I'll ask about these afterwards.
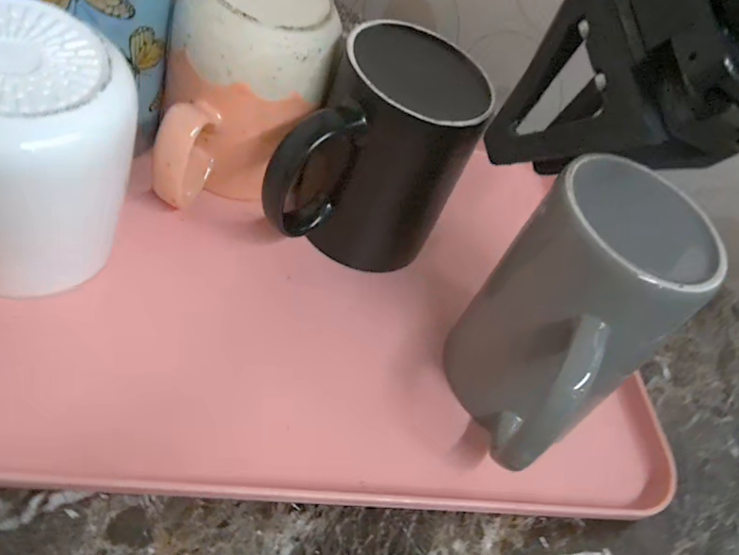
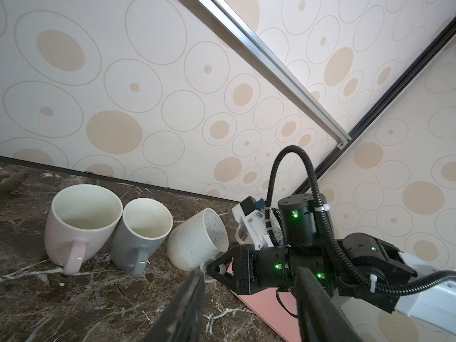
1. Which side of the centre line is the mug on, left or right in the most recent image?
Left.
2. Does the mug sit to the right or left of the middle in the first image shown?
Right.
